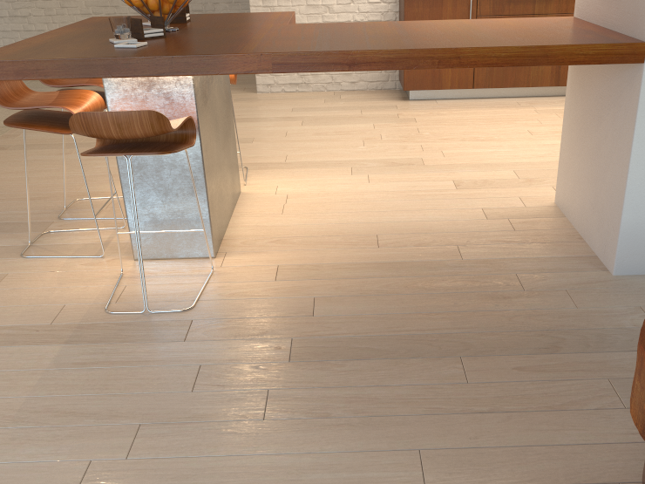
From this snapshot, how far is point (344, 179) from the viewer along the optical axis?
466 cm

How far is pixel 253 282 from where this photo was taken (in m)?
3.25

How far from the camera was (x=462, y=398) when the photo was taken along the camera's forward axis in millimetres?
2326

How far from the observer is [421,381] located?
2.43 meters

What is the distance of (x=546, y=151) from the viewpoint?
5092 millimetres

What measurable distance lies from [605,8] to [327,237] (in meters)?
1.57

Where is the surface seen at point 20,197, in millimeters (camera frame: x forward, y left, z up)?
(4553, 1737, 243)

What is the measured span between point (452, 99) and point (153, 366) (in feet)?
15.9

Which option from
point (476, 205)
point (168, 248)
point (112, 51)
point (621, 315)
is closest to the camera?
point (621, 315)

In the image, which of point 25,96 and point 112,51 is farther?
point 25,96

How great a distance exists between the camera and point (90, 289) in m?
3.26

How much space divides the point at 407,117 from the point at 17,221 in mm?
3211

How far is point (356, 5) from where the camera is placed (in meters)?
7.13

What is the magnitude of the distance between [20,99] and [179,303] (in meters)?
1.29

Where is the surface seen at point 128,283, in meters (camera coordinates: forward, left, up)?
(3.30, 0.83, -0.18)

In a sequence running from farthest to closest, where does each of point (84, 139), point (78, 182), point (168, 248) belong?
1. point (84, 139)
2. point (78, 182)
3. point (168, 248)

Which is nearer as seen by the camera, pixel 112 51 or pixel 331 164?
pixel 112 51

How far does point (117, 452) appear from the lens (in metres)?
2.15

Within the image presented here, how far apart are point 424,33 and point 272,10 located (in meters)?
4.13

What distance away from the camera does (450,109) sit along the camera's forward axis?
6446 millimetres

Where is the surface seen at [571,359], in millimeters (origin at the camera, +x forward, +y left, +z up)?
(2518, -846, -396)

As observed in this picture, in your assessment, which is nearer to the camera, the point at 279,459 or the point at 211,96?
the point at 279,459

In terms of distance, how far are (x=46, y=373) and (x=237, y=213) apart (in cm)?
171
